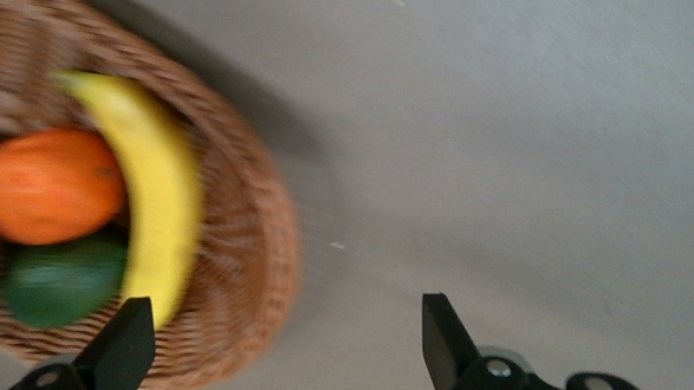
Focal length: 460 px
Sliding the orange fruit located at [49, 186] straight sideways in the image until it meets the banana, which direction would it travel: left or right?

right

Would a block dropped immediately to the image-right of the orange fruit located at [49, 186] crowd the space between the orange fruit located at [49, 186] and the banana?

yes

